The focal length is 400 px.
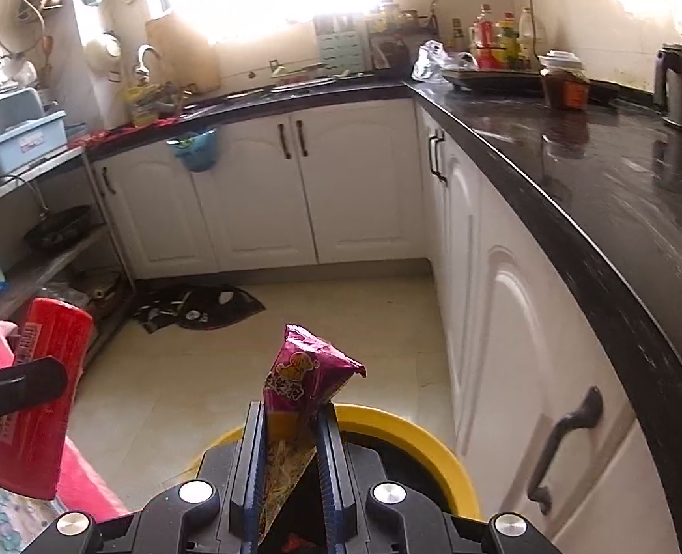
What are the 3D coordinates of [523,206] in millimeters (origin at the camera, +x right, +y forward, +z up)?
(119, 238, 48)

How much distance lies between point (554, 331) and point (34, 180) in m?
1.940

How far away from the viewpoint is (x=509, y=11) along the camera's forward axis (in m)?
1.374

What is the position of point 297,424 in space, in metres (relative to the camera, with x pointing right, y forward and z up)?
(-0.013, 0.114, -0.044)

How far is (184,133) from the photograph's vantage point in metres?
1.290

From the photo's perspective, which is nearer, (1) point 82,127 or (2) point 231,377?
(2) point 231,377

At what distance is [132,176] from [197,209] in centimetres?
30.6

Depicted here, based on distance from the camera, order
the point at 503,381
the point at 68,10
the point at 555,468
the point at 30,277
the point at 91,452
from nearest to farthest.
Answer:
the point at 555,468, the point at 503,381, the point at 91,452, the point at 30,277, the point at 68,10

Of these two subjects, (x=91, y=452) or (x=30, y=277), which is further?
(x=30, y=277)

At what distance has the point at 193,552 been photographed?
57mm

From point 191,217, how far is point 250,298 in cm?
39.7

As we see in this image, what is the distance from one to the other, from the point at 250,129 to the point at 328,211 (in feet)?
1.315

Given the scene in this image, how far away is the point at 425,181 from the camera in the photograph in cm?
127.9

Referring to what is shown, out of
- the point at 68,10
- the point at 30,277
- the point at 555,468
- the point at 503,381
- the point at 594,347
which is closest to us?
the point at 594,347

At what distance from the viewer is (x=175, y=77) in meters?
1.630

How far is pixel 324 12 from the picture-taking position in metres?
1.507

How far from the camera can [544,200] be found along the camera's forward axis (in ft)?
0.638

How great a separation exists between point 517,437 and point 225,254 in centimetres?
139.1

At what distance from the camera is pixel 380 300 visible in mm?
1440

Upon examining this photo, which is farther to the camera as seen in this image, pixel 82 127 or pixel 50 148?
pixel 82 127

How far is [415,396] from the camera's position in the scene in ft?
3.402

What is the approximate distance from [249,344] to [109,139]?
3.183ft

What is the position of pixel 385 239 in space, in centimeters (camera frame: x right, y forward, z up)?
(16.3, 145.5, 13.9)
